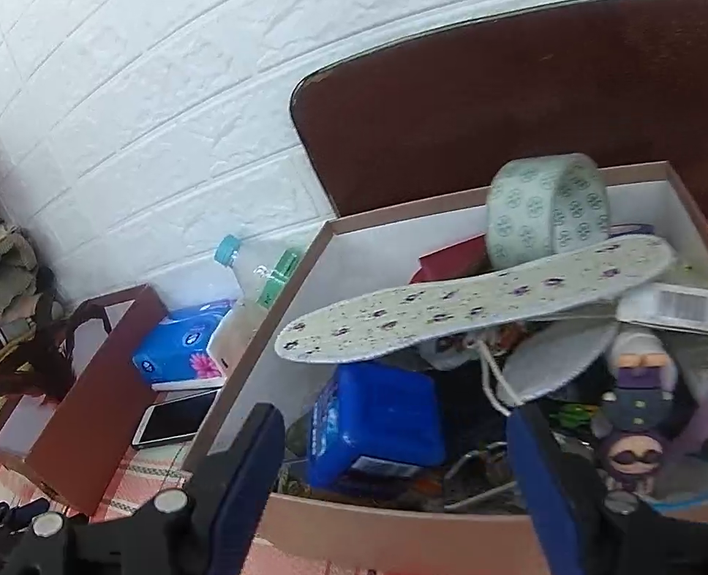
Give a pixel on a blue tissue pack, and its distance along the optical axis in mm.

(182, 340), 444 mm

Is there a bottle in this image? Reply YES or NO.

YES

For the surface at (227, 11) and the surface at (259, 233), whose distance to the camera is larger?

the surface at (259, 233)

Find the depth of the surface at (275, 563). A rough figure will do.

approximately 261 mm

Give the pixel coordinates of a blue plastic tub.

(376, 424)

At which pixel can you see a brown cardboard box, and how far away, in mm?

(398, 541), 173 mm

